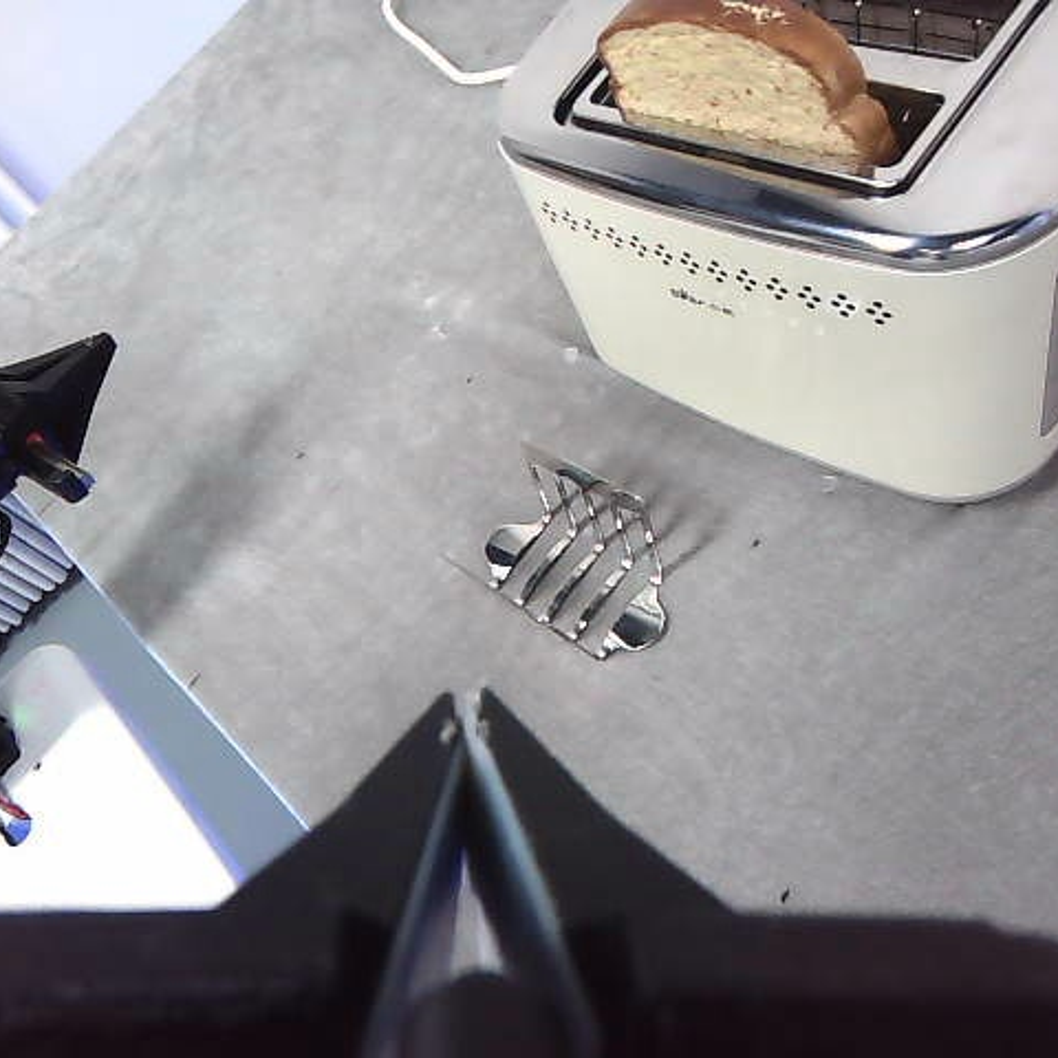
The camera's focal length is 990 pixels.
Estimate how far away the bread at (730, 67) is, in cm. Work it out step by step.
True size ~ 10.0 cm
Edges: (600, 41), (868, 95)
Apparent size = sqrt((868 - 600)**2 + (95 - 41)**2) = 273 px
Distance from the camera = focal length * true size / apparent size = 990 * 10.0 / 273 = 36.3 cm
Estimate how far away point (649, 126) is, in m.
0.39
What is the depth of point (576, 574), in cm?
51.8
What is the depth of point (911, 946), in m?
0.06
